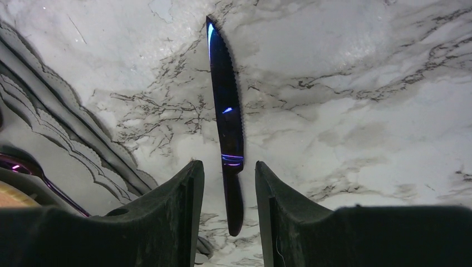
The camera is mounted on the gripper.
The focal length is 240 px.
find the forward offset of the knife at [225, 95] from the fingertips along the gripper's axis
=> approx. 45 mm
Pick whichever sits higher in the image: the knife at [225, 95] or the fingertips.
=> the knife at [225, 95]
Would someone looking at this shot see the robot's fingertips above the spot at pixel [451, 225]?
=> yes
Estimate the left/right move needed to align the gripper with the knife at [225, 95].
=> 3 mm to the left
